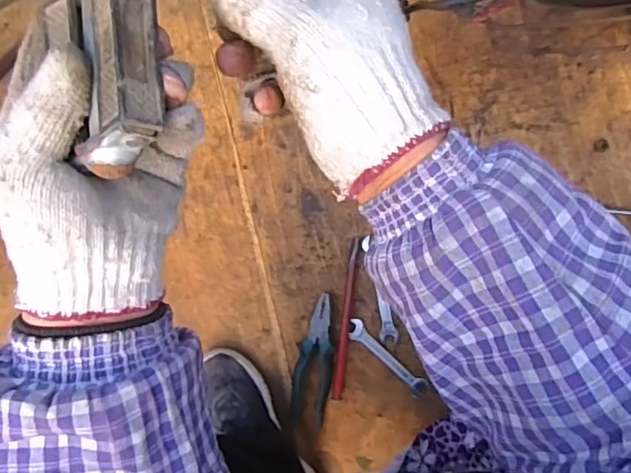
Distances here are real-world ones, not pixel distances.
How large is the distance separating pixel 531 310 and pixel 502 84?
661 mm

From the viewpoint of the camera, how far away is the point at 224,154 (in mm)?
857

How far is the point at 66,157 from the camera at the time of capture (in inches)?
10.33

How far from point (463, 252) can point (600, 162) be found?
25.50 inches

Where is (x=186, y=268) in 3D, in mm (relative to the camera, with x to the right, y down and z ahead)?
(-197, 48, 873)

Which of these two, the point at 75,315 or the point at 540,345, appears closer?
the point at 540,345

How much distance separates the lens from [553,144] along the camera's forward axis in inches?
32.06

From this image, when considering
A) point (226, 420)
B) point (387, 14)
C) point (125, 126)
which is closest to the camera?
point (125, 126)

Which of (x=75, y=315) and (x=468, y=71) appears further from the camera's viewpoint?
(x=468, y=71)

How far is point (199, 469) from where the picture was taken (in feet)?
1.018

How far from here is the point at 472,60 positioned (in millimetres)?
837

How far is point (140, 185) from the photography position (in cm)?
29.3

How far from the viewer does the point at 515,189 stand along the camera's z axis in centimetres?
24.7

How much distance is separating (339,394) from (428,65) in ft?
1.639

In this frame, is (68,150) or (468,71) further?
(468,71)

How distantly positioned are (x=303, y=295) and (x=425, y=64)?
0.387 metres

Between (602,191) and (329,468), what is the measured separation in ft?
1.820

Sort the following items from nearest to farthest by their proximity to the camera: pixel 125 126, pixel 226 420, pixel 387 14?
pixel 125 126 < pixel 387 14 < pixel 226 420

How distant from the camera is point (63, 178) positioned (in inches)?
10.12

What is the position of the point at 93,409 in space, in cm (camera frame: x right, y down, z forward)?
(-10.2, 7.9, 26.3)

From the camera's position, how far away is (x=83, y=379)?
0.279 m

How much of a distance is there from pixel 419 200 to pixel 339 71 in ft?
0.227

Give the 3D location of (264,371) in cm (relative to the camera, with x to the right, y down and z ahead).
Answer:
(-7.6, 20.1, 85.2)
